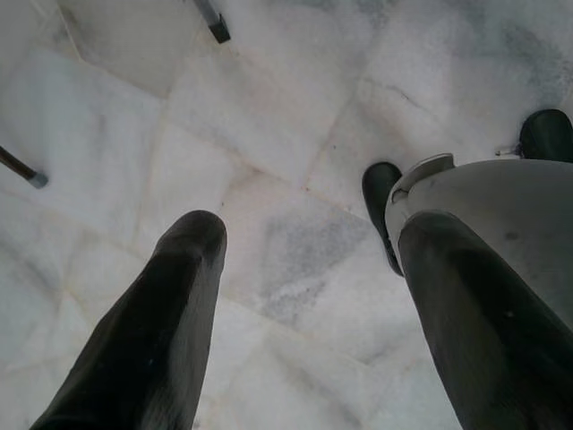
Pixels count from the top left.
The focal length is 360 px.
nearer the camera, the point at x=524, y=301 or the point at x=347, y=100 = the point at x=524, y=301
distance from the point at x=508, y=37 to the point at x=524, y=301 = 56.4 centimetres
proximity winner the point at x=543, y=152 vs the point at x=121, y=161 = the point at x=543, y=152
distance the point at x=121, y=161 to the point at x=192, y=106 = 15.6 centimetres
distance between the point at x=543, y=152 and the point at x=347, y=100 = 28.7 centimetres
depth reading for the point at x=558, y=110 = 49.5 centimetres
depth to the point at x=508, y=37 = 48.6 centimetres
